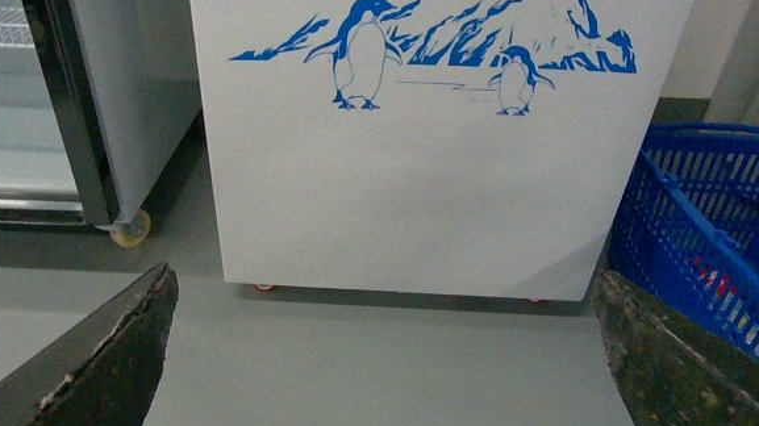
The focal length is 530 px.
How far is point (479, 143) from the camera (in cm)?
58.9
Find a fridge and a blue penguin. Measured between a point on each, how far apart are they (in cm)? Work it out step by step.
Fridge: at (438, 33), depth ≈ 53.3 cm
Blue penguin: at (517, 79), depth ≈ 55.0 cm
Gap in the image plane ≈ 9.7 cm
Depth gap = 55.0 - 53.3 = 1.7 cm
Total distance = √(gap in the image plane² + depth gap²) = √(9.7² + 1.7²) = 9.8 cm
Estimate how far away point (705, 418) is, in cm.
7.3
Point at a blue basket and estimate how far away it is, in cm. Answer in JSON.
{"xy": [670, 237], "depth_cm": 68.0}
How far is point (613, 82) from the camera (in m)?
0.54
